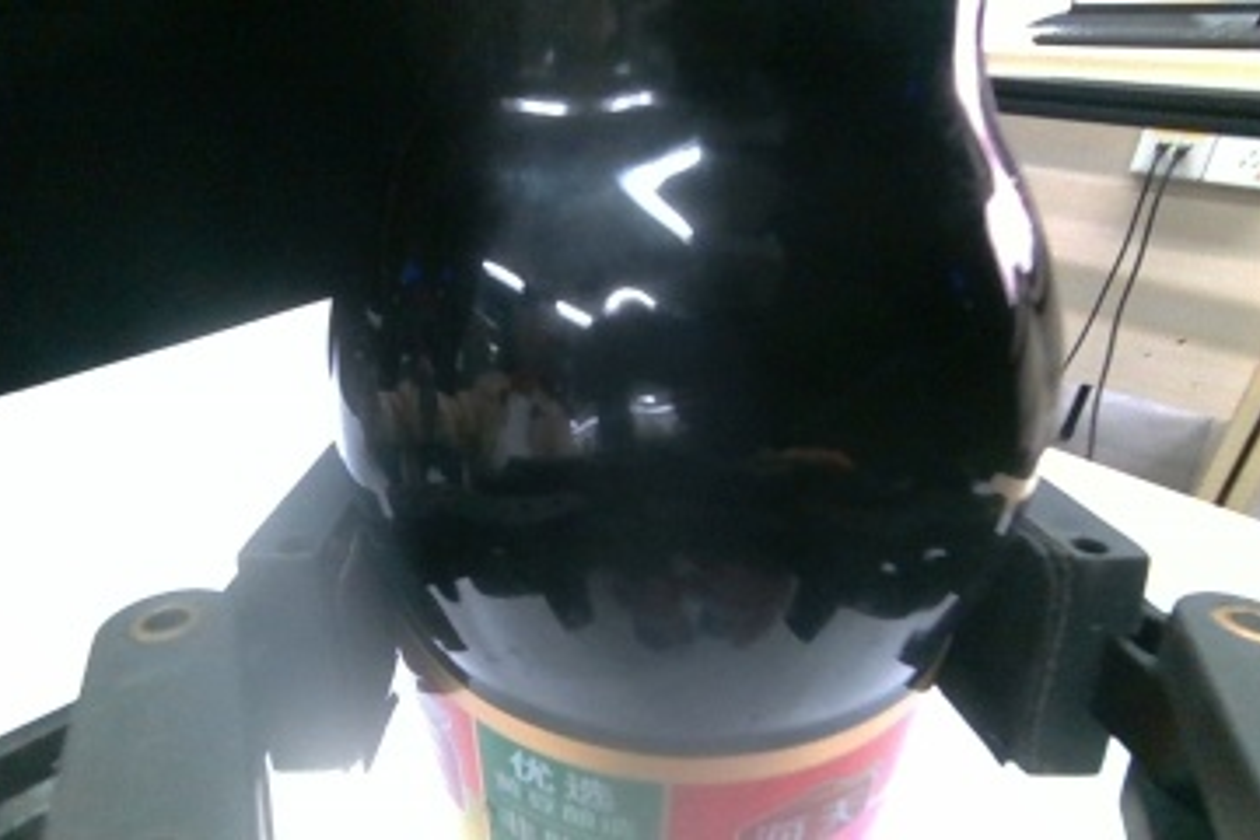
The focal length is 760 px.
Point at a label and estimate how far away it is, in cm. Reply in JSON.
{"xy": [544, 785], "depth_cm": 7.1}
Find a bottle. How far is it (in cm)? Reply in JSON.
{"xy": [694, 369], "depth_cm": 4.9}
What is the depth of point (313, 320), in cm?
46.6
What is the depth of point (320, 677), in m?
0.073
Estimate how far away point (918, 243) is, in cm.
4.9
